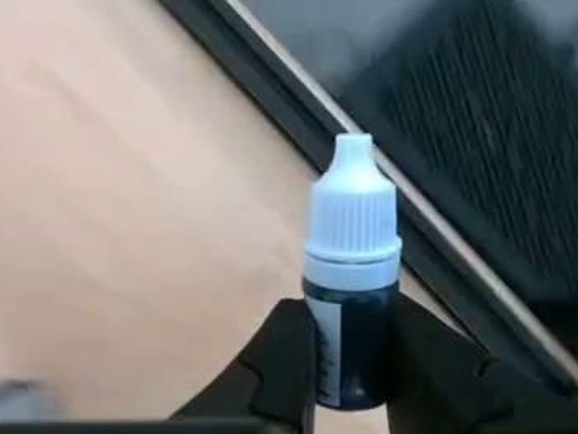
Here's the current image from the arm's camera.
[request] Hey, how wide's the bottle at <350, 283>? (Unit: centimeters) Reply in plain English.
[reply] The width of the bottle at <350, 283> is 1.6 cm.
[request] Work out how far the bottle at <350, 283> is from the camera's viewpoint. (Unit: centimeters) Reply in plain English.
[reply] From the lens, the bottle at <350, 283> is about 8.8 cm away.
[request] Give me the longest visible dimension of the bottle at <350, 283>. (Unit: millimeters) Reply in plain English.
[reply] The longest visible dimension of the bottle at <350, 283> is 47 mm.
